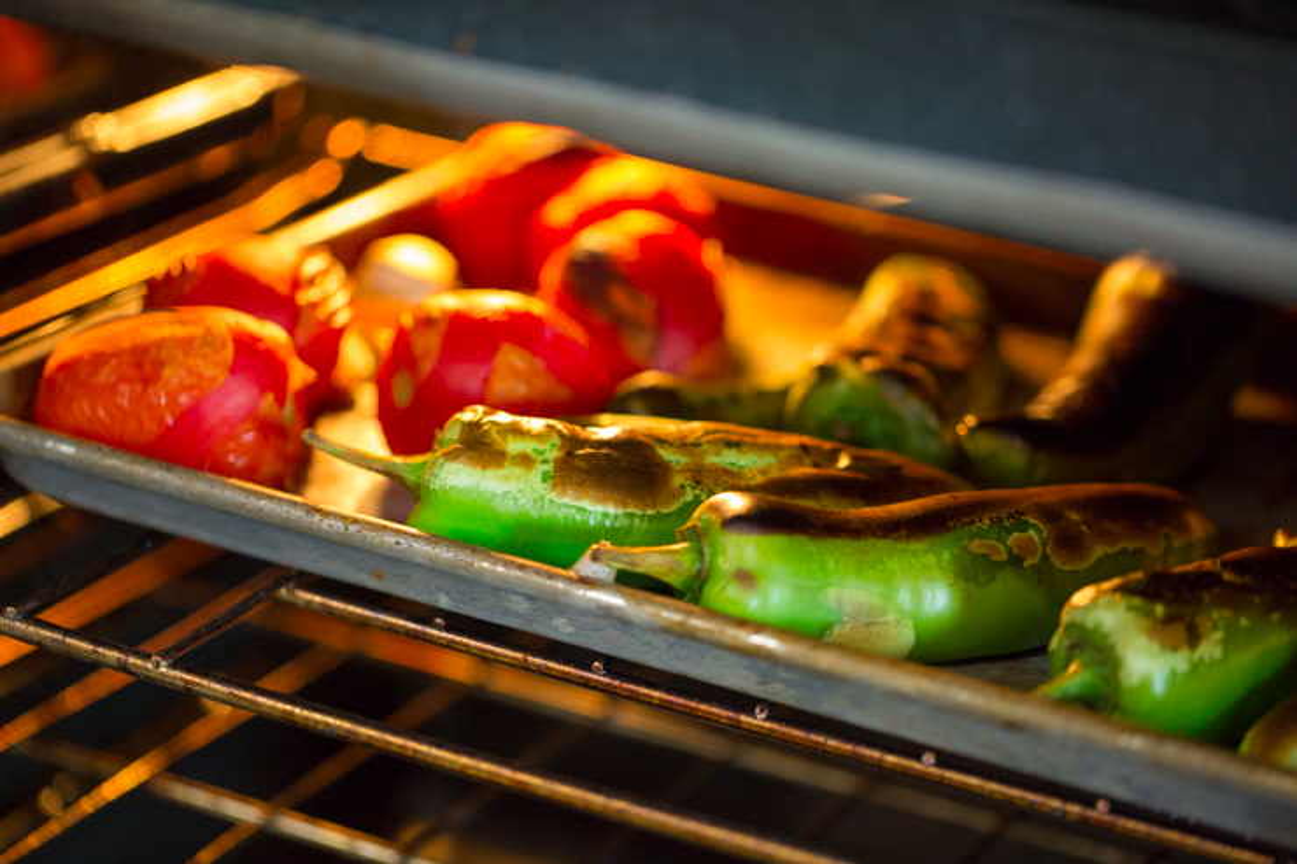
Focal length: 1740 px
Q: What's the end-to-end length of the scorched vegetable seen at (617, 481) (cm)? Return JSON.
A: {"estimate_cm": 13.0}
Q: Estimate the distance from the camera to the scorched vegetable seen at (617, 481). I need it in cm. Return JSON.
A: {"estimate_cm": 34.9}
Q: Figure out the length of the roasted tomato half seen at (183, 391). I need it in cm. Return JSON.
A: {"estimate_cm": 5.7}
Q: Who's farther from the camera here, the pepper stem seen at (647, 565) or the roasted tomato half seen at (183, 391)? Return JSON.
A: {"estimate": "roasted tomato half"}
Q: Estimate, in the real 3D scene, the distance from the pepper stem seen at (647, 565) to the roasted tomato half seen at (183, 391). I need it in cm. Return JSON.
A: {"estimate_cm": 12.1}
